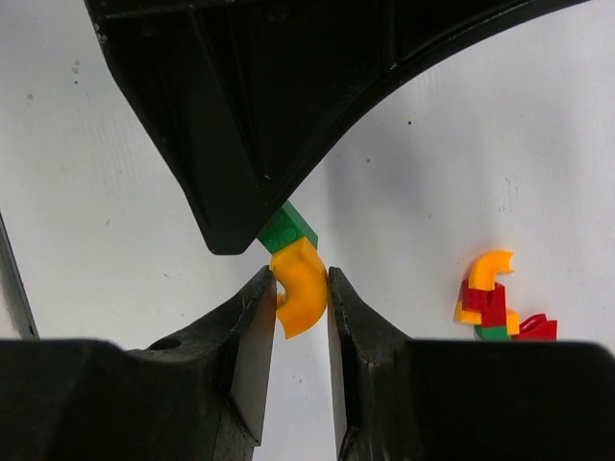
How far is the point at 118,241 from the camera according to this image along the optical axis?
28.7 cm

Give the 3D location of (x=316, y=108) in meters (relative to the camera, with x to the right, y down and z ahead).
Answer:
(0.000, -0.030, 0.092)

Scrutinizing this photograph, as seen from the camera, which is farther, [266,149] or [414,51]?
[266,149]

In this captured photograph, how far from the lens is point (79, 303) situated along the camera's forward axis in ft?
0.957

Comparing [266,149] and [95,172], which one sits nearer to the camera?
[266,149]

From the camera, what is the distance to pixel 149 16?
80 millimetres

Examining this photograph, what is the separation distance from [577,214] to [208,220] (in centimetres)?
29.8

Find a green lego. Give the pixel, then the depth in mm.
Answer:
[287,230], 136 mm

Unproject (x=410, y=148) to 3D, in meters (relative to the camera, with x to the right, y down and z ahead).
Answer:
(0.072, -0.060, 0.284)

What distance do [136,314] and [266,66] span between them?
0.265 m

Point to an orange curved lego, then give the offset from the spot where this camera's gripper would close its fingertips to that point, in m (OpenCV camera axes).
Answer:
[301, 289], offset (0.000, 0.004, -0.011)

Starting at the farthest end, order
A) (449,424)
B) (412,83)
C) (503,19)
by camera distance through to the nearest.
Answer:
(412,83) > (503,19) > (449,424)

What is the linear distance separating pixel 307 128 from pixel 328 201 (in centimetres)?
19.2

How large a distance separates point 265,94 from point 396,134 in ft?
0.679

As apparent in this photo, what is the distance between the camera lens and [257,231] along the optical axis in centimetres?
12.0

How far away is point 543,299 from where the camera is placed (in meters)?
0.303

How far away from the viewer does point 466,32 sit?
74 mm

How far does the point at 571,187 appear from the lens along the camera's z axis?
29.2 cm

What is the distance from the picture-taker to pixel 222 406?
2.64 inches
